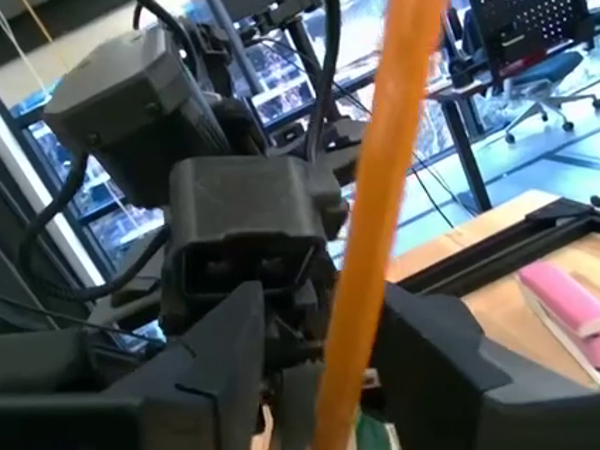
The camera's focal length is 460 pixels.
Find the depth of the spot at (3,51). Roughly is fine. Reply in plain English. It's 3193mm away.
How far is the spot at (205,285) from me, looking through this camera? Roughly is fine. Reply in plain English. Looks like 161mm.
Determine whether the spot at (95,17) or the spot at (430,244) is closer to the camera. Reply in plain English. That would be the spot at (430,244).
